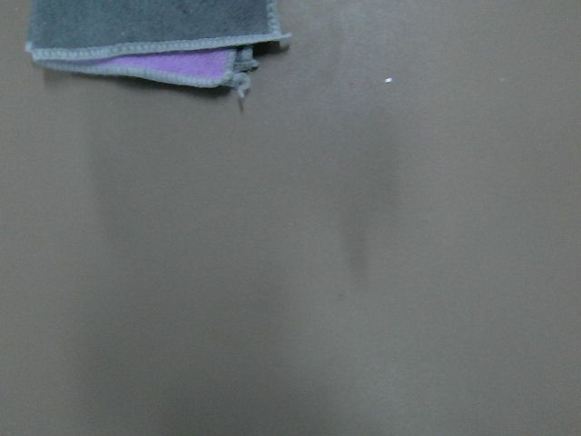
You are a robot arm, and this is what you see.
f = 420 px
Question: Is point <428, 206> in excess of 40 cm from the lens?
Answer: no

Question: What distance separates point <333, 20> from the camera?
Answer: 23.2 cm

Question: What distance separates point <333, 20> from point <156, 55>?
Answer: 9.8 cm

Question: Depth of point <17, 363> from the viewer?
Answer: 24.2 cm

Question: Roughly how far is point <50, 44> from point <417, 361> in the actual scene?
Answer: 26.7 cm

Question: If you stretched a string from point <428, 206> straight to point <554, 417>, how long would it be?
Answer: 14.0 cm

